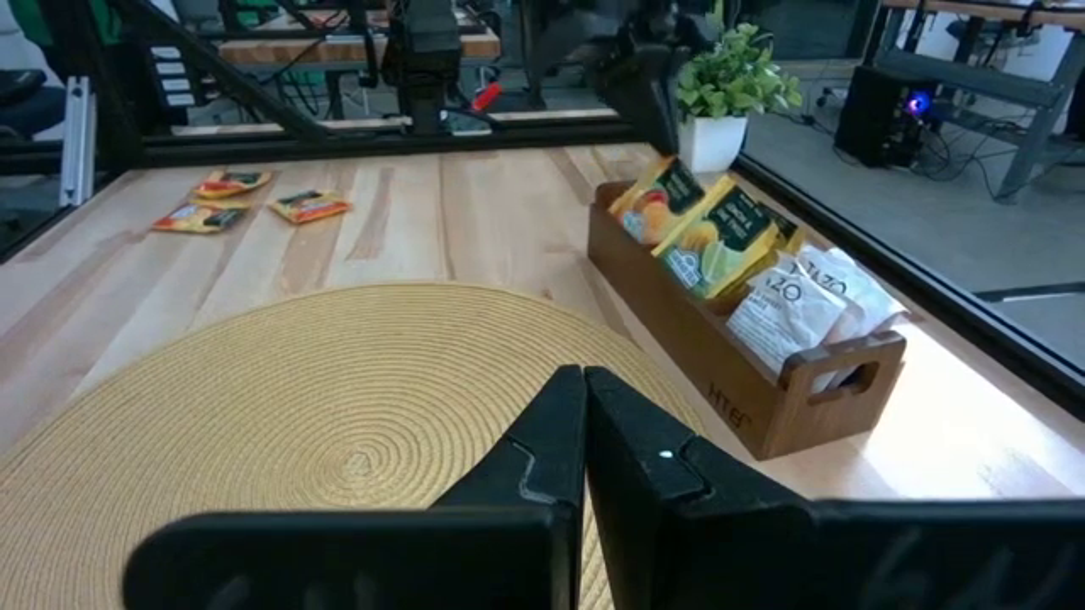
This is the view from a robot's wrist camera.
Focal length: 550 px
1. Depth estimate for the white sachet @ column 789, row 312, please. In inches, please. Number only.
11.4
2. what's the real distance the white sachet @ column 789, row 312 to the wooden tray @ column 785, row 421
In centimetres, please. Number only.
5.7
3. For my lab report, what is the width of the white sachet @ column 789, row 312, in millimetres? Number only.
44
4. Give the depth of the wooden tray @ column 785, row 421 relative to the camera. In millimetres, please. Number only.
282
